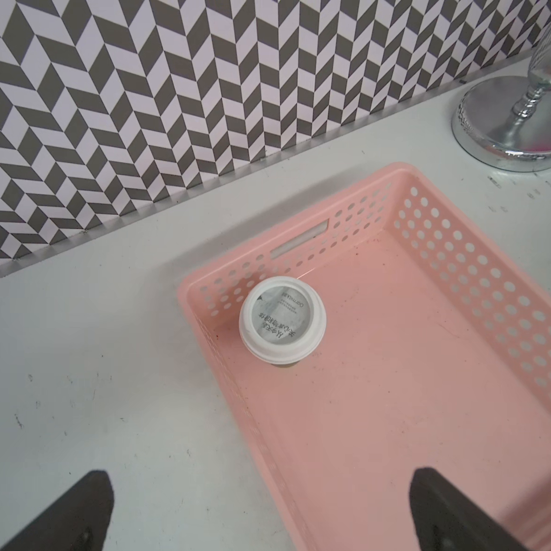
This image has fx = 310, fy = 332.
the lid located at [282, 311] left-right relation to gripper: right
the pink basket located at [456, 375] left-right relation to gripper: right
the lid located at [282, 311] distance along gripper axis: 171 millimetres
